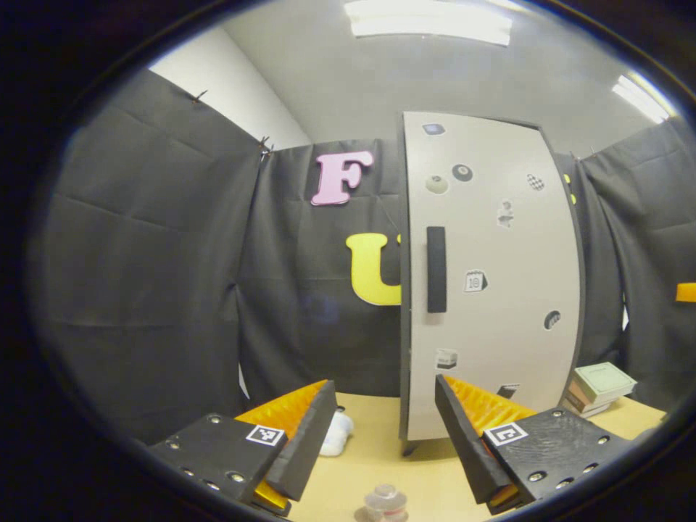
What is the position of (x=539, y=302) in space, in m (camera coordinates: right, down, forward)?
(0.323, 0.082, 0.290)

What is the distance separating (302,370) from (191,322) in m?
0.54

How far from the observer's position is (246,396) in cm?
91.4

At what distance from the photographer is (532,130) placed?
33.2 cm

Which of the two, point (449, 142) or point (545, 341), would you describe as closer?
point (545, 341)

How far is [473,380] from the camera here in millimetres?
313

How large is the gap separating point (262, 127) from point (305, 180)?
129.4 centimetres

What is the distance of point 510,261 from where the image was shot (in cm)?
32.4

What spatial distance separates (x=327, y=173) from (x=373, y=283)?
26.74 inches

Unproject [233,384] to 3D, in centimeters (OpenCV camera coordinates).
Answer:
(-55.5, 62.9, 83.4)

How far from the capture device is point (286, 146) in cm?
218.5

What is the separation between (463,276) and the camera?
35.3 cm

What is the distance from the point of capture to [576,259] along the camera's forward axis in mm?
268

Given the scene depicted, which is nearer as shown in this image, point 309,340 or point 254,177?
point 309,340

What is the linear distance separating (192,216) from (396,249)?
897 millimetres

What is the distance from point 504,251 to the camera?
33.2 cm

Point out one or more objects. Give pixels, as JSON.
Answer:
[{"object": "bottle", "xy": [385, 502]}, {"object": "counter", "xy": [422, 471]}]

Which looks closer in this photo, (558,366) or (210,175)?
(558,366)
